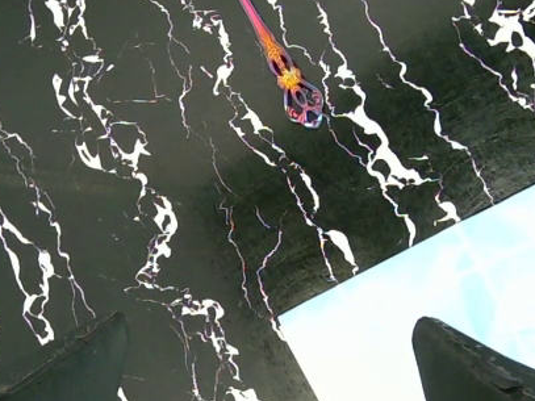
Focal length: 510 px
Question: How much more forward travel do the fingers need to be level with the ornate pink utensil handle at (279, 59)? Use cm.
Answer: The ornate pink utensil handle at (279, 59): 23.0 cm.

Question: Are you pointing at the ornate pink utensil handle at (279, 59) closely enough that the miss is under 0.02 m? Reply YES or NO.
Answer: NO

